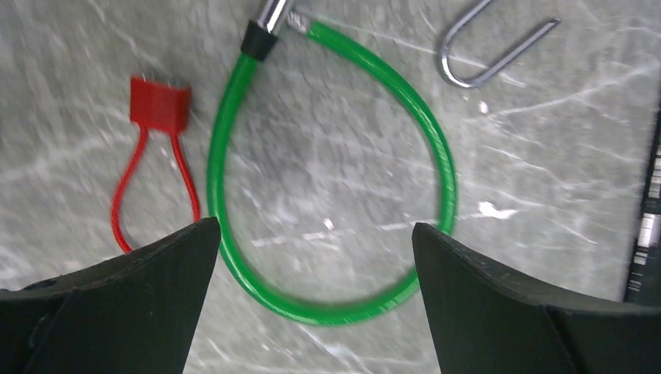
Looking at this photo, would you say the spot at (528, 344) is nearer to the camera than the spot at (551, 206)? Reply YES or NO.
YES
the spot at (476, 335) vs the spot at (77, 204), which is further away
It would be the spot at (77, 204).
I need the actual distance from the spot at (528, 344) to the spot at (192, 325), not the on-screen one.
~0.110 m
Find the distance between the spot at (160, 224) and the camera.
0.254 m or so.
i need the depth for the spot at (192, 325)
Its depth is about 0.124 m.
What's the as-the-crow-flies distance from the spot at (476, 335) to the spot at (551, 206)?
That's roughly 0.234 m.
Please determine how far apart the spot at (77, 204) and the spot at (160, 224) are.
About 0.060 m, straight-line.
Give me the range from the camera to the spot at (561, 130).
I'd say 0.252 m.
